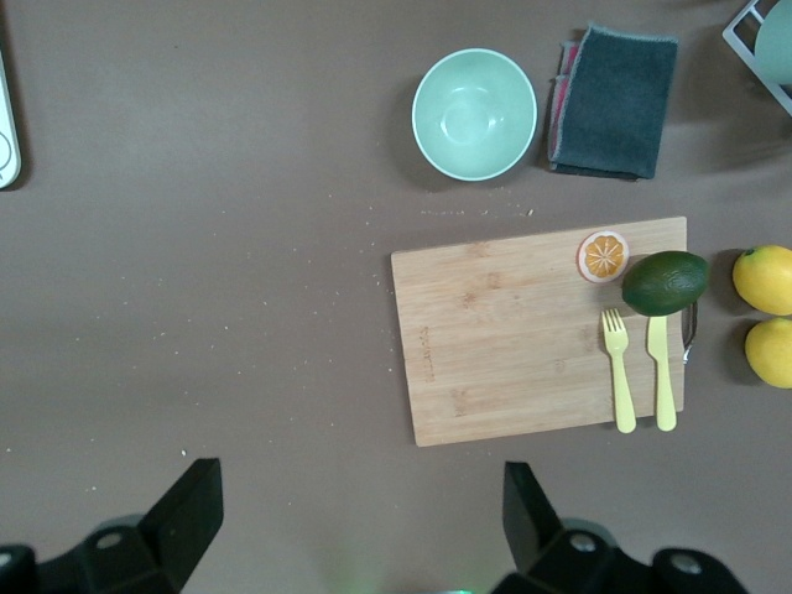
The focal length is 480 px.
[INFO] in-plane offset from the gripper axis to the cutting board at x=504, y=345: Right by 135 millimeters, then down by 39 millimeters
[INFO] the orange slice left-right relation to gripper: Right
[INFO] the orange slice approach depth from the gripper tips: 370 millimeters
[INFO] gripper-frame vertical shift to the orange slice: Up by 68 millimeters
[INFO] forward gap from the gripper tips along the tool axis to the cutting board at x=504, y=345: 384 millimeters
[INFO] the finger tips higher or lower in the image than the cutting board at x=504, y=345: Lower
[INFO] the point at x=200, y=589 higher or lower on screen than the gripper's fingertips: Lower
